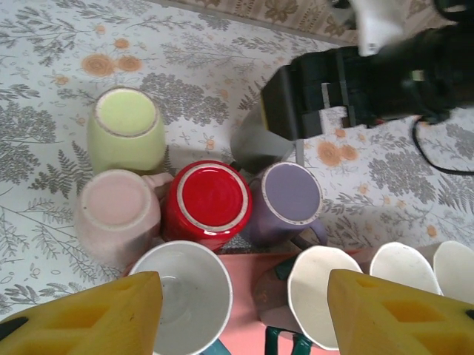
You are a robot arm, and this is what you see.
Prompt: From the camera's viewpoint, would 'go right of the purple mug at (285, 190)' be a good hint for finding the cream mug at (126, 127)?
Response: no

Prompt: After a quarter turn clockwise, is the purple mug at (285, 190) above or below the red mug at (208, 201)?
Response: below

Prompt: Should a person facing the camera turn left to look at the cream mug at (126, 127)?
Response: no

Prompt: From this camera angle, which side of the red mug at (208, 201) should you search to find the pink mug at (117, 214): right or left?
Response: left

